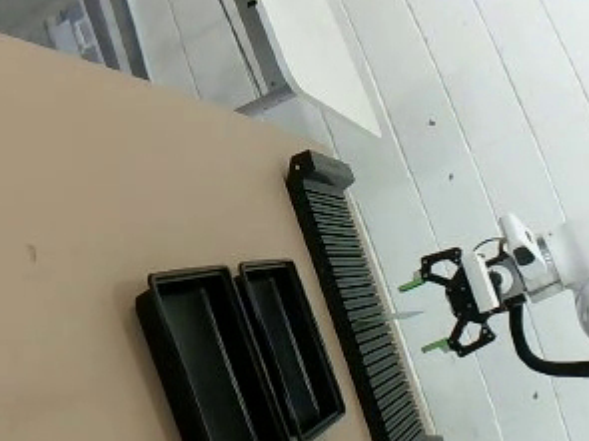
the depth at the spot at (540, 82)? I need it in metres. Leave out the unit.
2.00
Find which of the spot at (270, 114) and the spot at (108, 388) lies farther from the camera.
spot at (270, 114)
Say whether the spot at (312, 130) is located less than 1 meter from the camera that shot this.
no
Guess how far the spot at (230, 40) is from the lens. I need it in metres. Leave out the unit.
2.53
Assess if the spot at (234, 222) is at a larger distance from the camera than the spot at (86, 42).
no
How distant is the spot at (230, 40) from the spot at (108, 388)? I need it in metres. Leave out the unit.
2.18
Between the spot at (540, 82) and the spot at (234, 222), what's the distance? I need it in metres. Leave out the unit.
1.50
